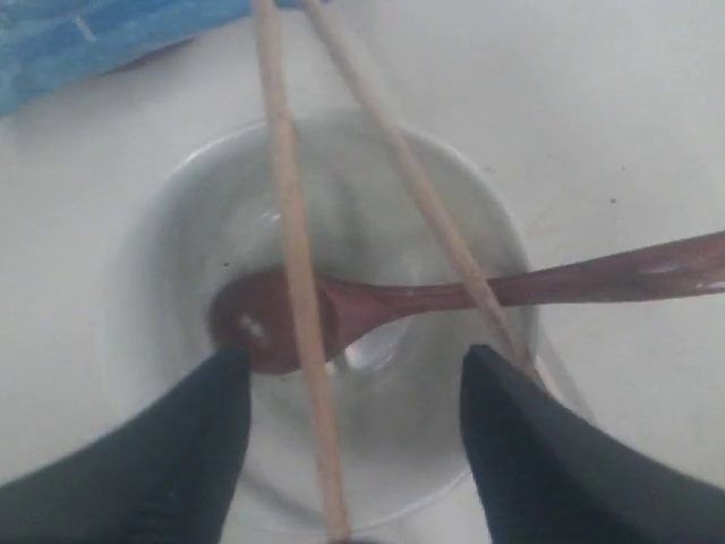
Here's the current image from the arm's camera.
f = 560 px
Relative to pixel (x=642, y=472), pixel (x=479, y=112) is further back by 13.8 cm.
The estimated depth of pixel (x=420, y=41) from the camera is 20.3 cm.
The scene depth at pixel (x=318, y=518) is 17.9 cm.
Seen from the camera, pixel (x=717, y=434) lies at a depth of 23.3 cm.
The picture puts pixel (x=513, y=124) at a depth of 20.9 cm.
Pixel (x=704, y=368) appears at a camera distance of 22.7 cm.
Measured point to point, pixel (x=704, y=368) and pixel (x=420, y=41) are 17.2 cm apart.
